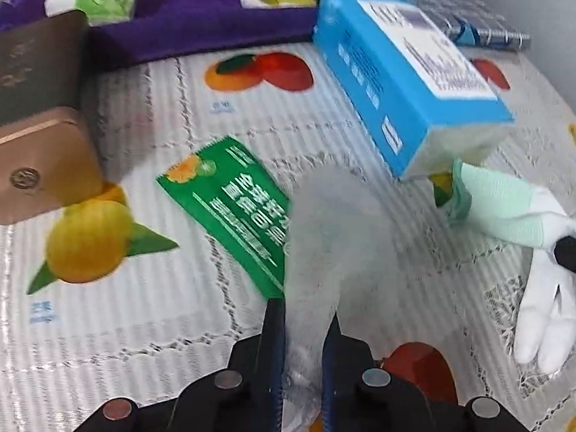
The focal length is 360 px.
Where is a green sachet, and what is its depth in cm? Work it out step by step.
Location: (221, 184)
Opposite edges: (217, 239), (276, 184)
Size in pixels = √((276 − 217)² + (239 − 184)²) = 81 px
Physical size ≈ 4.5 cm
Depth = focal length × physical size / size in pixels = 360 × 4.5 / 81 = 20.0 cm
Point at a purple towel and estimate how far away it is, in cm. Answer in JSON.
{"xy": [173, 16], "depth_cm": 21.9}
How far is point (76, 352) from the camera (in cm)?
13.7
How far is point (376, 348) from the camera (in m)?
0.168
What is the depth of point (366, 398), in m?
0.074
